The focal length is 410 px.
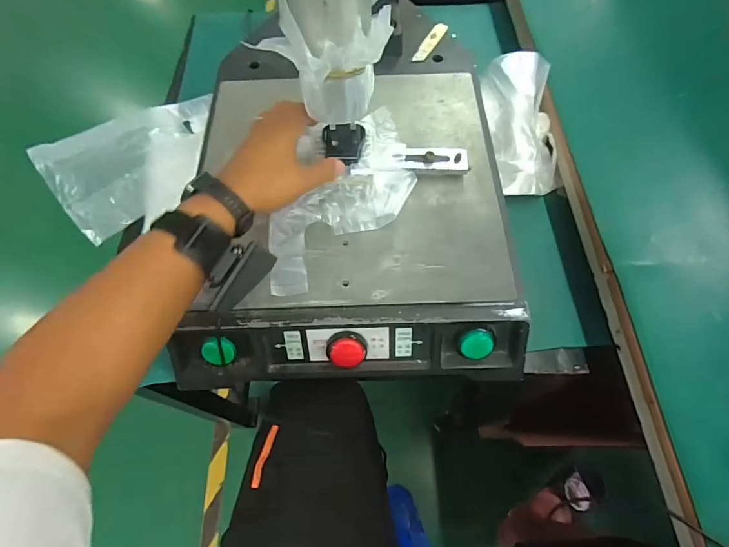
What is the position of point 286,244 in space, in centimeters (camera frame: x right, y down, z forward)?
(-8.5, -3.1, 44.2)

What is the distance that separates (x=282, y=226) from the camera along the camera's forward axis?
448mm

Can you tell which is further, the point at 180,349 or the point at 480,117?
the point at 480,117

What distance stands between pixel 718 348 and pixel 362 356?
0.381 m

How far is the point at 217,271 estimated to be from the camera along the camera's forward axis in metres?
0.347

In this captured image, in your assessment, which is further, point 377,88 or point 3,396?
point 377,88

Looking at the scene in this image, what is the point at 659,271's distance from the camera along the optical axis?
480 mm

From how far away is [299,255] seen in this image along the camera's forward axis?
0.440m

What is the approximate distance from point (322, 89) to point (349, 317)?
0.715 feet

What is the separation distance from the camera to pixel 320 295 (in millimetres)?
427

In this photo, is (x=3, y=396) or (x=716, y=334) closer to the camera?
(x=3, y=396)

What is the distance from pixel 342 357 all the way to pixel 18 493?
0.911ft

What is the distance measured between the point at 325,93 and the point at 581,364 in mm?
406

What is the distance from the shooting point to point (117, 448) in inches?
23.04

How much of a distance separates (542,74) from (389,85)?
21.2 cm

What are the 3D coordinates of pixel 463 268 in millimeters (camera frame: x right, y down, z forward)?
(106, -5, 436)

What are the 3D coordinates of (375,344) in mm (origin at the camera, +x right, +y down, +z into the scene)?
(12, 78, 447)

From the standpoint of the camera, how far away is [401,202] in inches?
17.96

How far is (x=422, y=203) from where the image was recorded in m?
0.470

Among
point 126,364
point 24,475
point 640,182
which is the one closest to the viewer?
point 24,475

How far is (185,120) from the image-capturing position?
2.052 ft

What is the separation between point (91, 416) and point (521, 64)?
613 mm

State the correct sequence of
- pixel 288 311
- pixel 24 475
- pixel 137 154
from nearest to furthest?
pixel 24 475
pixel 288 311
pixel 137 154
